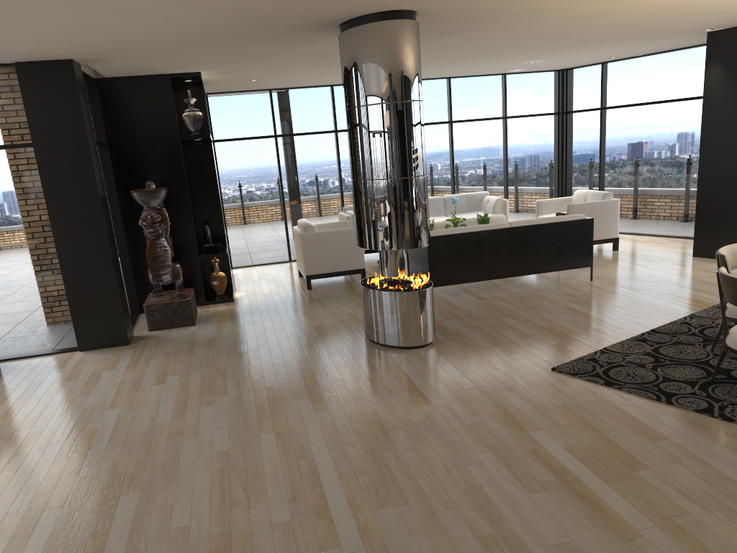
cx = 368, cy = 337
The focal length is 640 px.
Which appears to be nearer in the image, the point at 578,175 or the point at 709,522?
the point at 709,522

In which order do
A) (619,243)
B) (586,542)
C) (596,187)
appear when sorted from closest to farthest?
(586,542)
(619,243)
(596,187)

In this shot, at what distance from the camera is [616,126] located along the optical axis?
1035 centimetres

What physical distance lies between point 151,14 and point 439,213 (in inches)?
273

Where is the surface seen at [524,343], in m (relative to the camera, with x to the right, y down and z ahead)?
(1.36, 0.06, 5.55)

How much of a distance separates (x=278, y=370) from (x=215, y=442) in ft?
4.44

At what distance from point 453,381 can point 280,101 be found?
6948 mm

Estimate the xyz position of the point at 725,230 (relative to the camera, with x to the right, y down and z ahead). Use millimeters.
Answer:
(4498, -1353, 8014)

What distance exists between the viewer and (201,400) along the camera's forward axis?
16.0 feet

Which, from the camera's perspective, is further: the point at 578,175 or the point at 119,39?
the point at 578,175

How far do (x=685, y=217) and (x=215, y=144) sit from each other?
7378mm

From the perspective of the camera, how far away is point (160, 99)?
731 centimetres

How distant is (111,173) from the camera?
7396mm

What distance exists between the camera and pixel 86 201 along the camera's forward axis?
6109 millimetres

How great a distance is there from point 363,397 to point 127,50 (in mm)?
3727

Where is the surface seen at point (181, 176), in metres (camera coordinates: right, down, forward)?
(-2.23, -1.92, 7.58)

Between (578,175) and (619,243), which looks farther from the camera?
(578,175)

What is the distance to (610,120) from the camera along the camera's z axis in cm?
1041

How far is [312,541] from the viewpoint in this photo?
3.01 meters

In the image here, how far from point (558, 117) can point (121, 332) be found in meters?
8.31

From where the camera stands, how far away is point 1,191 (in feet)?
19.8

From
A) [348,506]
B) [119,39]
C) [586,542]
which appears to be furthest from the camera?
[119,39]

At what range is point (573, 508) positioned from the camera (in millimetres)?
3087
